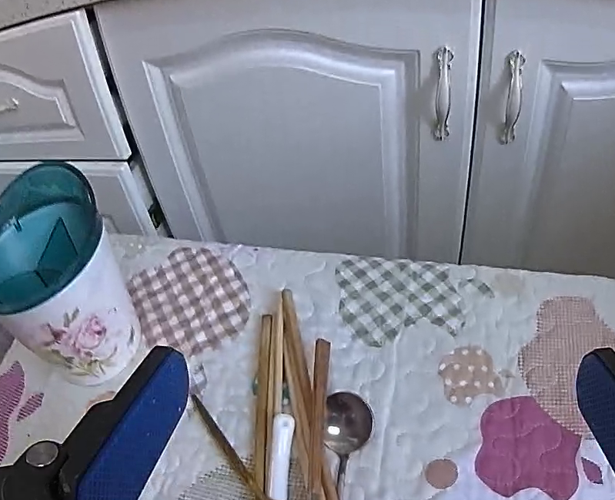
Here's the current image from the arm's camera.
The gold fork located at (236,459) lies at roughly 0.303 m from the camera.
From where the picture was taken, the small table located at (563,336) is about 0.328 m away.
A string stretched from the small table located at (563,336) to the gold fork located at (236,459) would measure 0.261 m.
The photo places the metal spoon located at (349,424) at a depth of 0.312 m.
